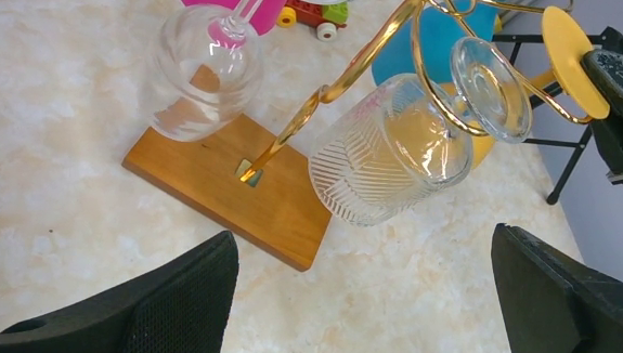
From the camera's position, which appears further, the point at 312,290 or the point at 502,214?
the point at 502,214

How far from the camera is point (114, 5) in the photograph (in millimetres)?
534

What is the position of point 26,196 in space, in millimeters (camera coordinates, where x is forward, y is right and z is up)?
(425, -238, -17)

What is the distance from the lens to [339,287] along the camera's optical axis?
0.535 m

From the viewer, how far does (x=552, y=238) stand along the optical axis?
77.1 cm

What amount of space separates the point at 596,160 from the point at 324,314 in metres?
0.631

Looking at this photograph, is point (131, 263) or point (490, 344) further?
point (490, 344)

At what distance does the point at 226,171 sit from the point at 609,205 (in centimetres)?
71.1

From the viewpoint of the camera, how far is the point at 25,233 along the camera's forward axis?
1.360 feet

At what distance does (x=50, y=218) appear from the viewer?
1.403ft

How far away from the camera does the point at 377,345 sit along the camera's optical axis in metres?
0.530

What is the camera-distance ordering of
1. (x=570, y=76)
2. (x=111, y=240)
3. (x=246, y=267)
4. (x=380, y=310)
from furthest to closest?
(x=380, y=310) > (x=246, y=267) > (x=111, y=240) > (x=570, y=76)

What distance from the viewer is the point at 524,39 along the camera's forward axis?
2.261 feet

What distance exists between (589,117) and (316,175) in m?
0.168

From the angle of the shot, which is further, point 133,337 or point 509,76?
point 509,76

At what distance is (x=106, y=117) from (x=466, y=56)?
0.385 meters

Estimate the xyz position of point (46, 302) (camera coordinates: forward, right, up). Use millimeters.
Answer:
(403, -211, -102)

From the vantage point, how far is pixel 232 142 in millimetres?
515

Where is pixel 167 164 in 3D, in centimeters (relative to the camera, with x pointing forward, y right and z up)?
(47.2, -13.7, 1.2)

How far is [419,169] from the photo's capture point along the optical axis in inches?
9.09

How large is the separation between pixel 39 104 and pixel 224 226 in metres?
0.201

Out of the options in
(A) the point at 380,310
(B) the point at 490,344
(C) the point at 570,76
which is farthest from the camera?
(B) the point at 490,344

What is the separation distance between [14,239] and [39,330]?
15.31 inches
